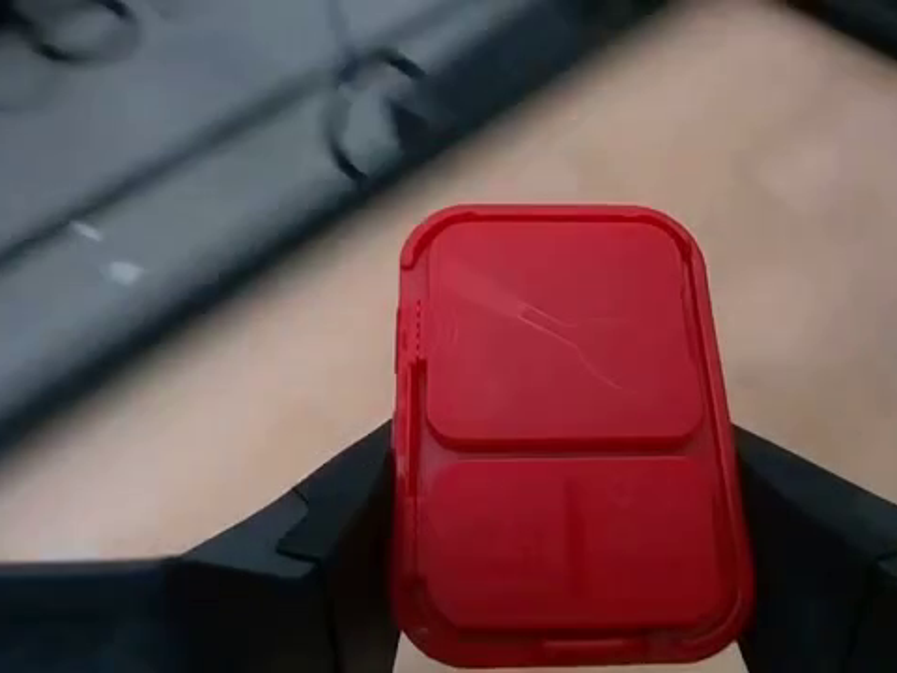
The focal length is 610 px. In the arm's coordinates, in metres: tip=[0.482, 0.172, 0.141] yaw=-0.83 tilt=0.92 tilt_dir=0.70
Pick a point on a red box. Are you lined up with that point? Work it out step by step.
Red box: pixel (565, 430)
Where the gripper would land if lowered vertically: (548, 448)
Offset right in the picture ≈ -0.002 m
Offset up in the picture ≈ -0.008 m, after correcting for the viewing angle (in raw pixels, the point is above the landing spot)
Picture right, in the arm's axes = (cos(yaw), sin(yaw)) = (cos(-0.83), sin(-0.83)) = (0.675, -0.738)
Picture up, in the arm's axes = (-sin(yaw), cos(yaw)) = (0.738, 0.675)
Move = offset right × picture right + offset up × picture up = -0.002 × (0.675, -0.738) + (-0.008) × (0.738, 0.675) = (-0.007, -0.004) m
New position = tip + move = (0.482, 0.172) + (-0.007, -0.004) = (0.475, 0.168) m
Distance to move = √((-0.007)² + (-0.004)²) = 0.008 m
Lined up (within 0.02 m)? 0.008 < 0.02, so yes
